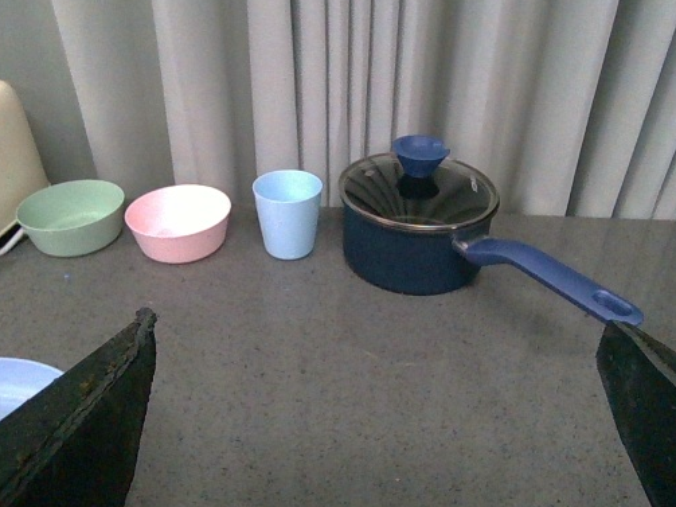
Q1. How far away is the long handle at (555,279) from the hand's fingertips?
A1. 35.4 cm

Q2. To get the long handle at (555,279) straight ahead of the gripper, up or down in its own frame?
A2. down

